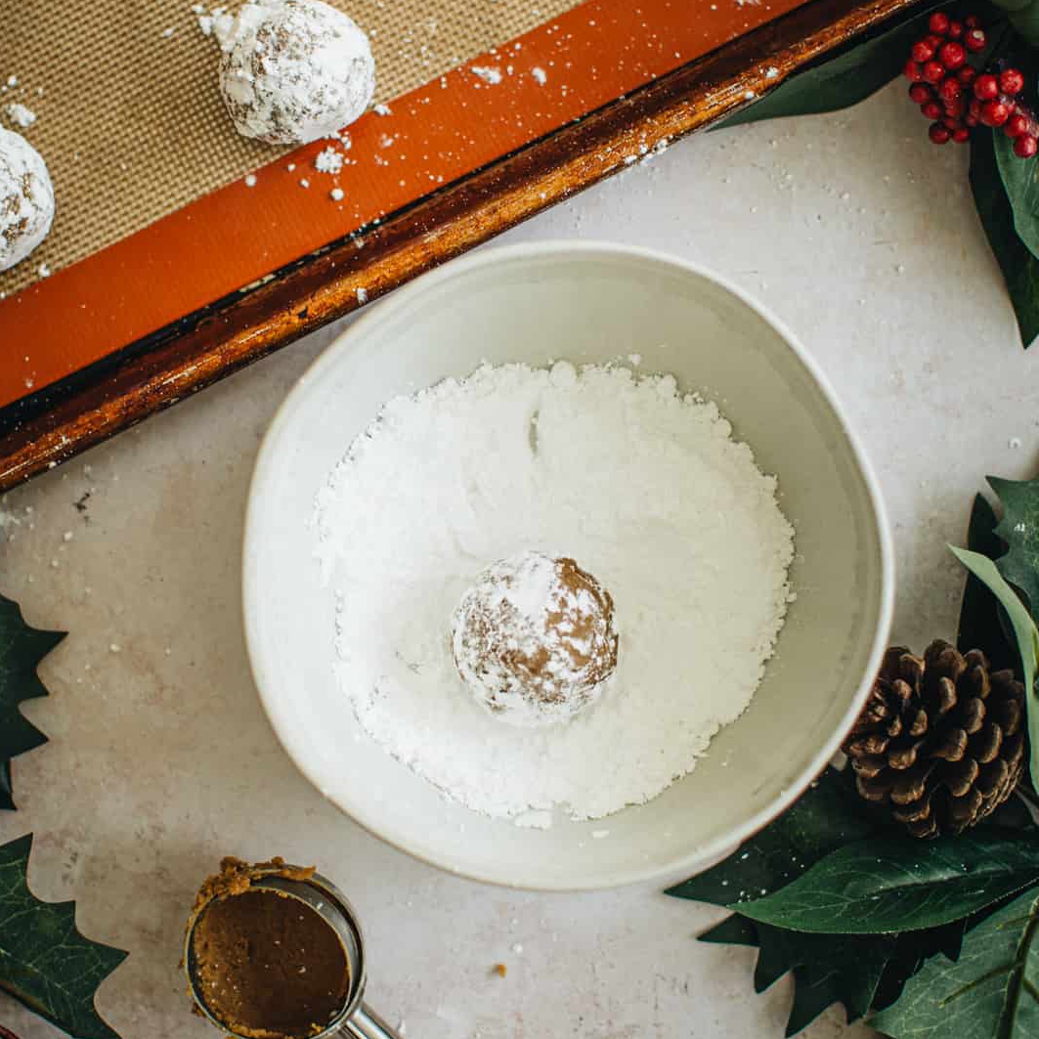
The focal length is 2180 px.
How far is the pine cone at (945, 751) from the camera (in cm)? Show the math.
Edge pixels: (935, 642), (934, 837)
Actual size ≈ 4.6 cm
Apparent size = sqrt((935 - 934)^2 + (837 - 642)^2) = 195 px
Distance = focal length * actual size / apparent size = 2180 * 4.6 / 195 = 51.4 cm
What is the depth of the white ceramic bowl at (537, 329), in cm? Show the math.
Edge pixels: (243, 565), (896, 565)
Actual size ≈ 14.9 cm
Apparent size = 896 - 243 = 653 px
Distance = focal length * actual size / apparent size = 2180 * 14.9 / 653 = 49.7 cm
